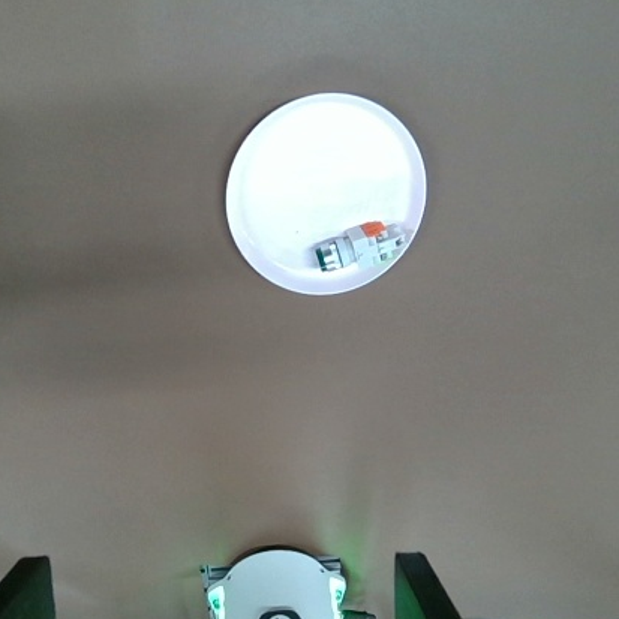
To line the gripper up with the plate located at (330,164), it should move 0.08 metres to the right and 0.19 metres up.
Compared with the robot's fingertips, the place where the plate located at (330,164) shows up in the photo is higher.
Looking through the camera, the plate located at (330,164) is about 0.53 metres away.
